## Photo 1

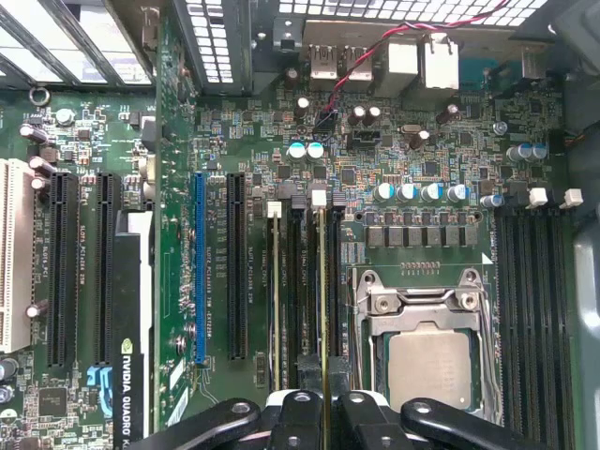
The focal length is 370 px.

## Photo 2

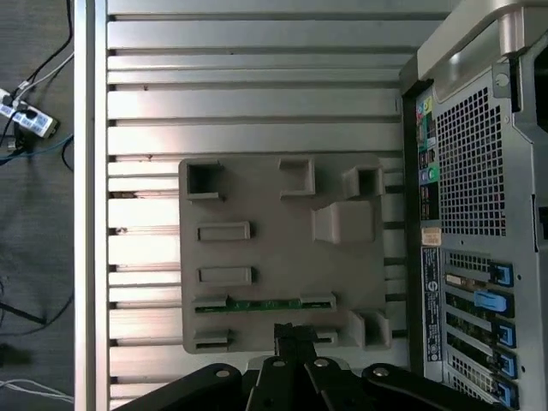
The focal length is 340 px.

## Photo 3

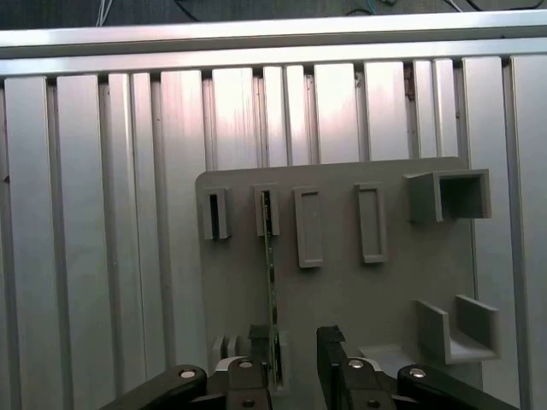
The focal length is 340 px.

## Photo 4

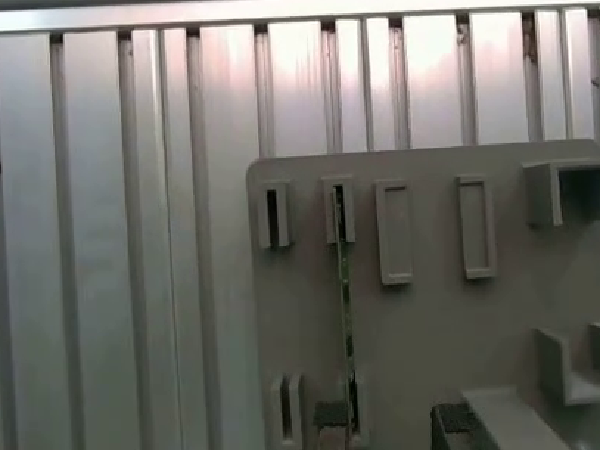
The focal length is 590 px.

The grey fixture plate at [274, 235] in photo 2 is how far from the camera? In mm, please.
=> 363
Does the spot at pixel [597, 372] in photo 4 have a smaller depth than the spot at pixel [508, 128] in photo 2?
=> no
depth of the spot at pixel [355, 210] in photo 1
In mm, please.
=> 195
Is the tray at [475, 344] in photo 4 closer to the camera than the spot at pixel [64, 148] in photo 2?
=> yes
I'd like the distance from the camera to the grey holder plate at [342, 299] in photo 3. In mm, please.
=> 256
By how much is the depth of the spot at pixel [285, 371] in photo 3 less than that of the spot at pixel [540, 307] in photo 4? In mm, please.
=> 96
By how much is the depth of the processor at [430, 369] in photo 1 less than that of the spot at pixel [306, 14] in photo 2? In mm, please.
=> 194
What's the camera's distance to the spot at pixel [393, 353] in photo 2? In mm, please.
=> 368
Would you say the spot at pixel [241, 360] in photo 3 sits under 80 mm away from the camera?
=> no
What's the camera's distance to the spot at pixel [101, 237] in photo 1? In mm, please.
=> 176
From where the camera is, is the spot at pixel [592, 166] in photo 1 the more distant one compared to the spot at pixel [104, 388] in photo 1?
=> yes
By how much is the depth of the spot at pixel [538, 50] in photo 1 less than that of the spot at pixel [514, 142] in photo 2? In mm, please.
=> 38
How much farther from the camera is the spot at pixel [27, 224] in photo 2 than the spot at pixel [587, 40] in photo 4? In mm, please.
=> 836
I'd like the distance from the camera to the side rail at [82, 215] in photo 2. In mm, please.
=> 365
